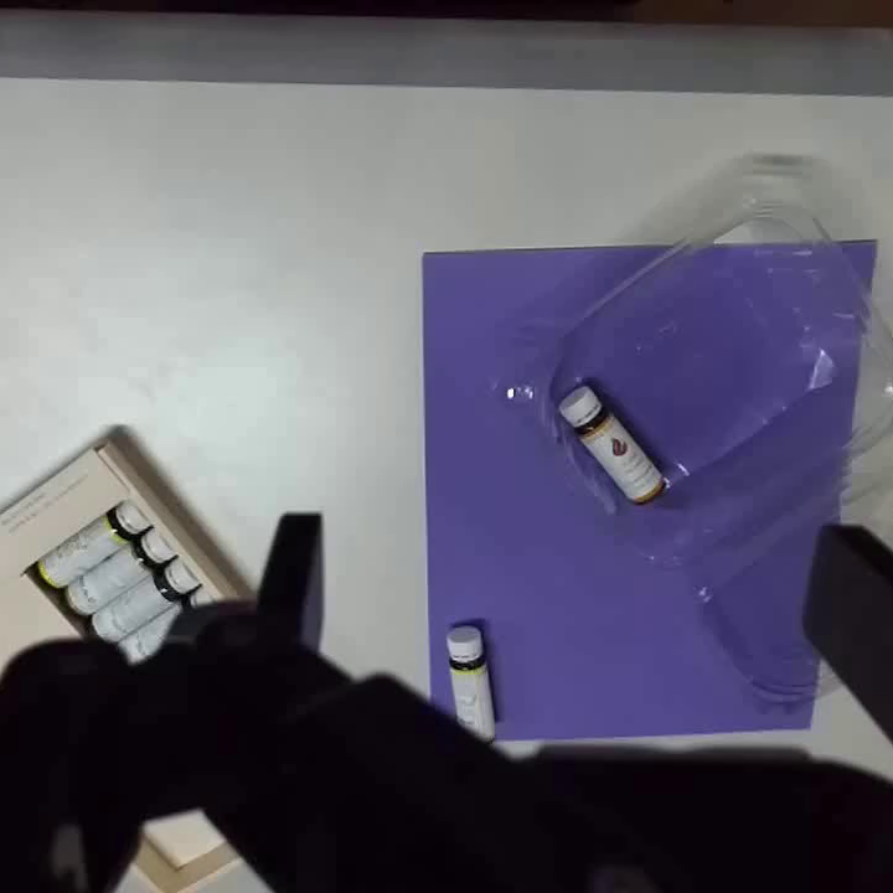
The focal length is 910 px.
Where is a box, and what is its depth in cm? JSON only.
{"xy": [30, 521], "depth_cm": 54.0}
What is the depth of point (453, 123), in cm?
49.8
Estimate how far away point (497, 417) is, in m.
0.550
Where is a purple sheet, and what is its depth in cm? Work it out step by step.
Pixel: (458, 521)
Opposite edges: (425, 496), (839, 488)
Size in pixels = √((839 - 425)² + (496 - 488)²) = 414 px
True size ≈ 25.9 cm
Distance = focal length · true size / size in pixels = 910 · 25.9 / 414 = 56.9 cm
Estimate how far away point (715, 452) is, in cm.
56.0
